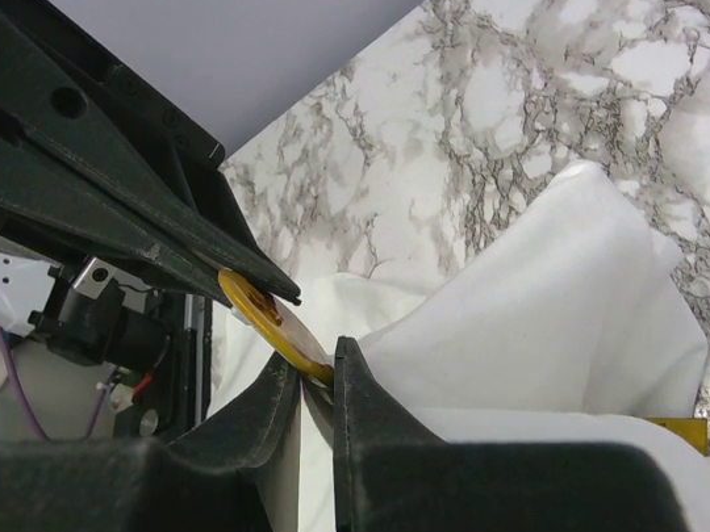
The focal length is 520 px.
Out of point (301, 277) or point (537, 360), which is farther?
point (301, 277)

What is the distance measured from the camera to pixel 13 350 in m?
0.884

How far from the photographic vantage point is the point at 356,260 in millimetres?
458

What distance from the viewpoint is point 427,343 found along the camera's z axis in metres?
0.215

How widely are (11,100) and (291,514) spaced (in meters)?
0.128

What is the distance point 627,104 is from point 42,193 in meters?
0.366

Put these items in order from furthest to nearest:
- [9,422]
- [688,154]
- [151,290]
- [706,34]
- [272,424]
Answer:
[9,422]
[151,290]
[706,34]
[688,154]
[272,424]

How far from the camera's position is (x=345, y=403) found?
0.094m

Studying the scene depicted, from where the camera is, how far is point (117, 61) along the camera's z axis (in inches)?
6.84

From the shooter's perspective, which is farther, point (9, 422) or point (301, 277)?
point (9, 422)

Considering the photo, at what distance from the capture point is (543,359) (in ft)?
0.748

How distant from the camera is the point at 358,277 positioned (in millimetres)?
446

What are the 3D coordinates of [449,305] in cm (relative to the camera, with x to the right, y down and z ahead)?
(4.0, 1.7, 22.3)

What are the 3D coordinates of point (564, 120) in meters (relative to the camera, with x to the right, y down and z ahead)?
(0.156, -0.108, 0.389)

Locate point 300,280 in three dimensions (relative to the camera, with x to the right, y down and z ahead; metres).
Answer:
(-0.052, 0.014, 0.494)

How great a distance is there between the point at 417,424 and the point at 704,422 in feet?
0.772

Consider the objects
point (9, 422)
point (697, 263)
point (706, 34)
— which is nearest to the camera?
point (697, 263)

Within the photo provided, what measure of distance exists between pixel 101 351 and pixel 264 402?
470 millimetres

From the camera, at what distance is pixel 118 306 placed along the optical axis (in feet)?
1.717

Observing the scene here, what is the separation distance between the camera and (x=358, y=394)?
98 millimetres

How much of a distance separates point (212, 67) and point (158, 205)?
0.555 metres

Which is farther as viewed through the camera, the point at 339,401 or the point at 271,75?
the point at 271,75

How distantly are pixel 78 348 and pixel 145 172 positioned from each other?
0.408m
